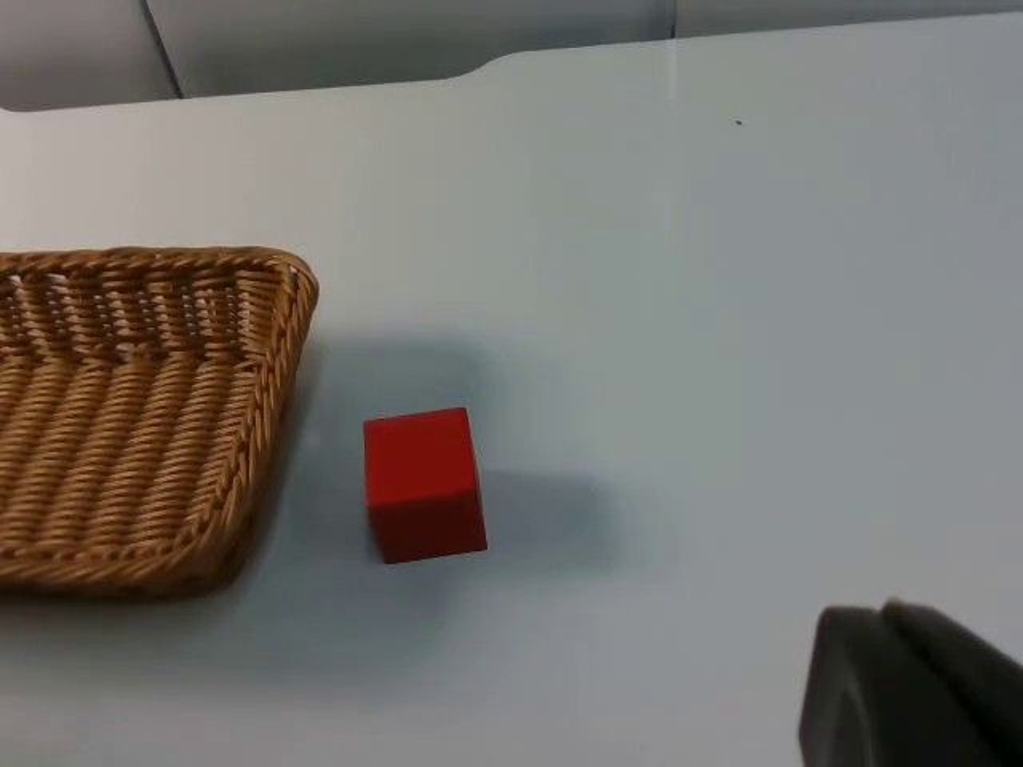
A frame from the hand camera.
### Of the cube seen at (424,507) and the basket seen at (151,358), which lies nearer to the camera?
the cube

